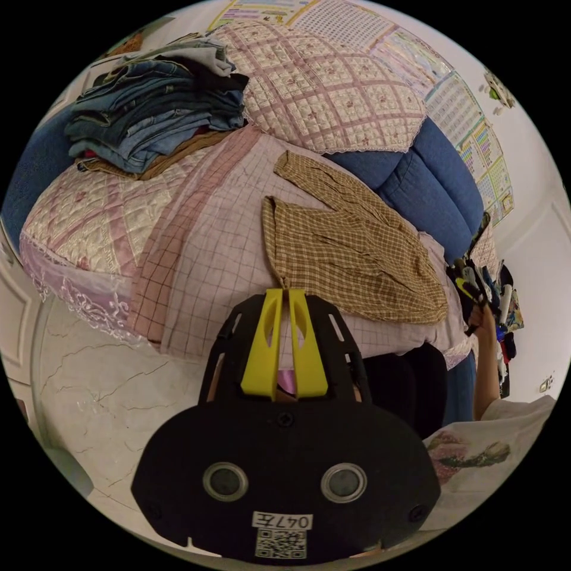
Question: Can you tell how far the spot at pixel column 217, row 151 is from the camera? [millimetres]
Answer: around 441 millimetres

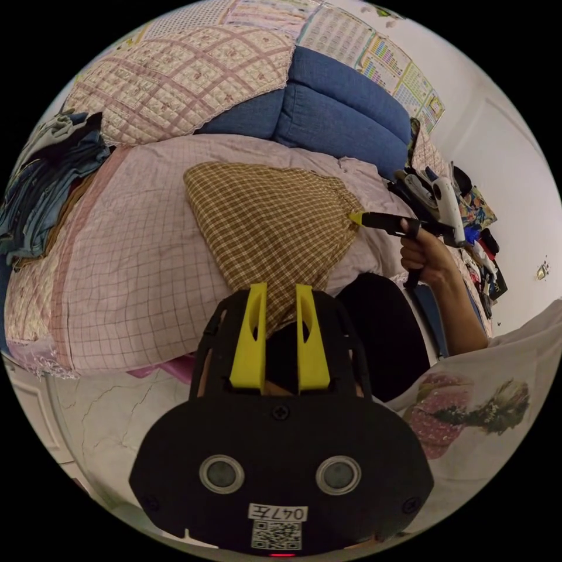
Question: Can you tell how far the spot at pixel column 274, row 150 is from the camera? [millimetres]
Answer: around 715 millimetres

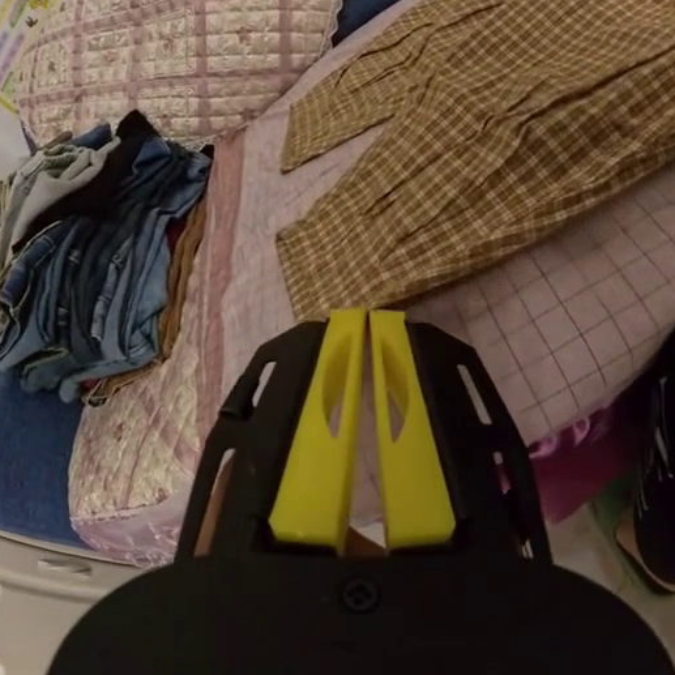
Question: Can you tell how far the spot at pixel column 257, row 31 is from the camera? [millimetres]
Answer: around 730 millimetres

